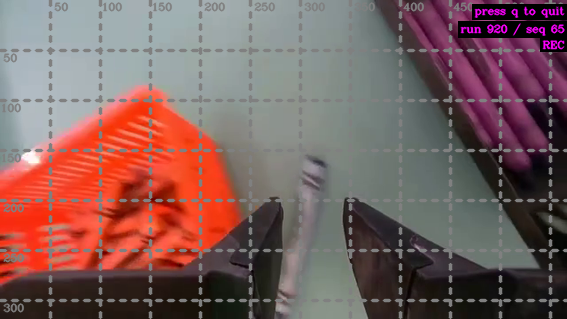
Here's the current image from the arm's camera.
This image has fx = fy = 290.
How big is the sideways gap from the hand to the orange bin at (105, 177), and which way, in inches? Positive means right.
-5.1
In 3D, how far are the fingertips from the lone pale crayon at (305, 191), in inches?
2.3
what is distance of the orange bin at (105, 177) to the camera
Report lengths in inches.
7.4
